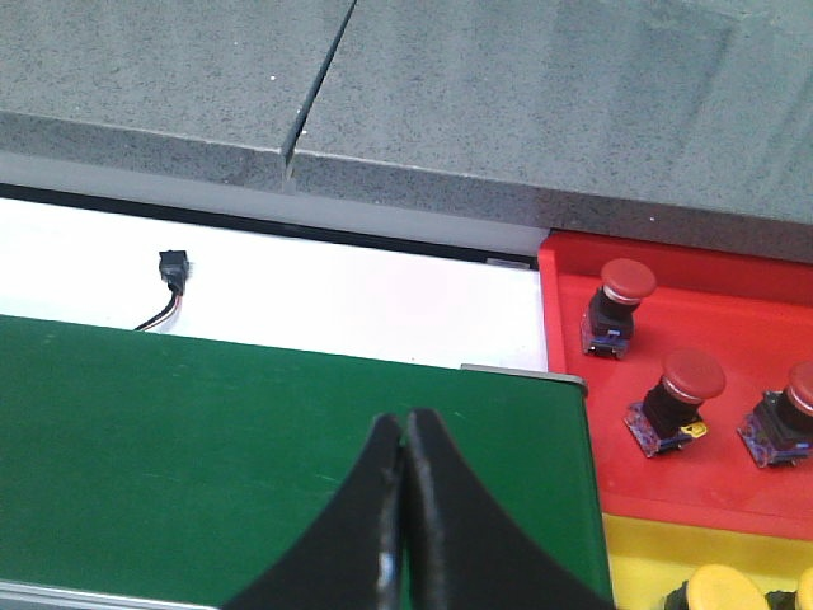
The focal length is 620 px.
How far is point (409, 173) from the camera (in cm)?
48.6
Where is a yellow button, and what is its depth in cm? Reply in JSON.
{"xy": [718, 587], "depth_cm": 29.6}
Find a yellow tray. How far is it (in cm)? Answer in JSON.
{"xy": [653, 555], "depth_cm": 37.8}
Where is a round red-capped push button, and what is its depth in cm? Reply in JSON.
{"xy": [692, 374], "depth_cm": 38.4}
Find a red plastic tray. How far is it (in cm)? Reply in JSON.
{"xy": [741, 308], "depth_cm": 53.9}
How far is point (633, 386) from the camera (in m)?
0.47
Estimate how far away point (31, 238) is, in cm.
52.8
